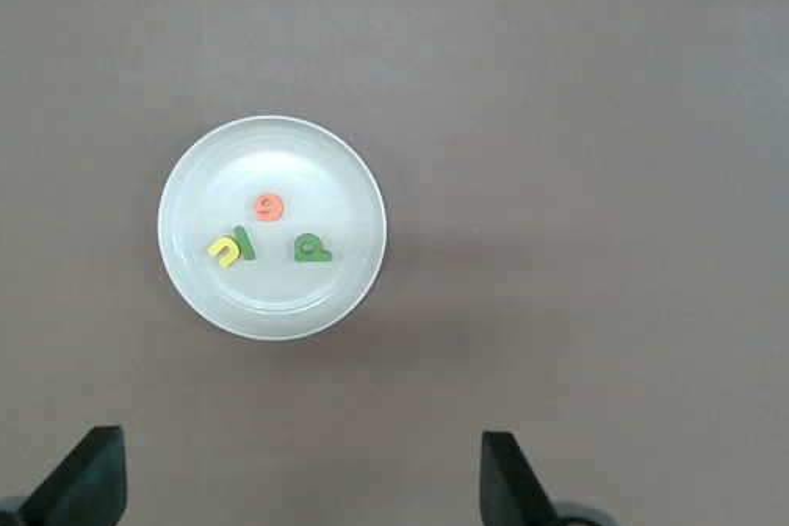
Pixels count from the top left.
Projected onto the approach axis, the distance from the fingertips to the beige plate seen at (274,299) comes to three hundred eighty-eight millimetres.
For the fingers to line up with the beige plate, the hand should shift fifty-three millimetres to the left.
